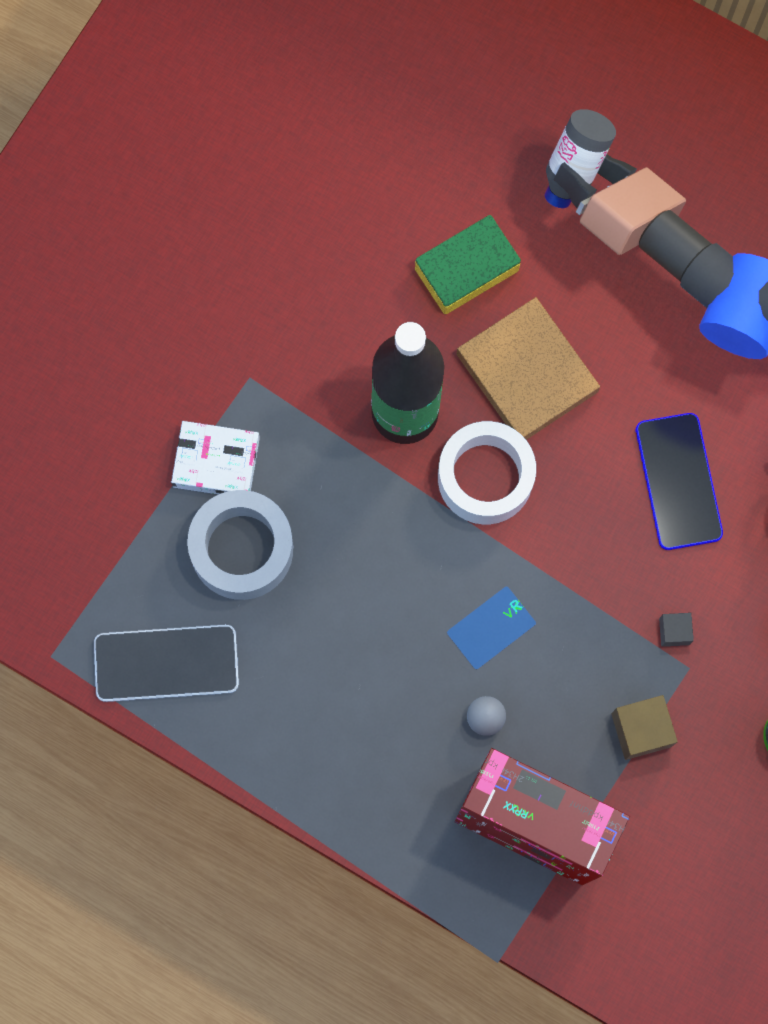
Query: The box seen at (542, 818) and point (50, 112): which is further from the camera?
Result: Point (50, 112) is further away.
Query: Find the depth of the phone seen at (679, 481).
Result: The depth is 2.54 m.
Query: Give me the range from the camera to point (501, 437).
Result: Close to 2.51 m.
Query: What distance is there between point (675, 260) and the box seen at (542, 818)?
Result: Estimated: 0.60 m.
Query: What distance is point (488, 250) from the camera at?
Result: The depth is 2.56 m.
Query: What distance is point (132, 7) from the camera at?
Result: Close to 2.66 m.
Query: need distance point (132, 7) to the phone seen at (679, 481)
Result: Estimated: 0.85 m.
